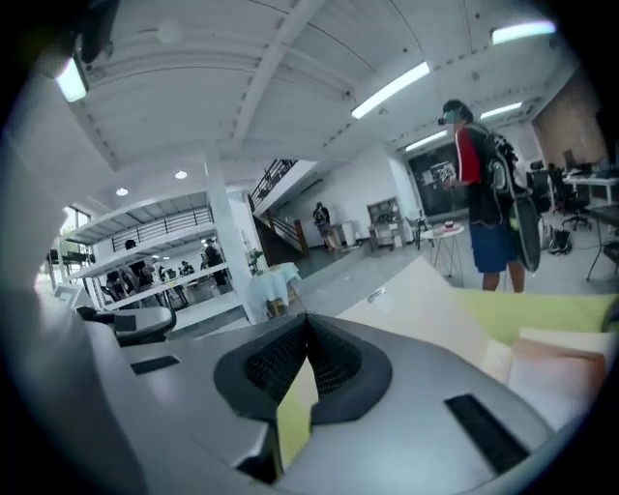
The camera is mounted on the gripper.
- camera to point (322, 131) distance pls
- About 8.0 feet.
- camera to point (375, 211) distance pls
- About 12.5 feet.
- camera to point (270, 128) distance pls
- About 6.5 feet.
- camera to point (230, 312) distance pls
- About 6.2 feet.
- camera to point (309, 168) distance pls
- About 12.3 feet.
- camera to point (376, 155) distance pls
- About 11.0 feet.
- Camera-to-point (258, 128) range?
- About 6.3 feet.
- I need the actual distance from point (270, 128) to point (375, 211), not the on-screen one.
- About 10.6 feet.
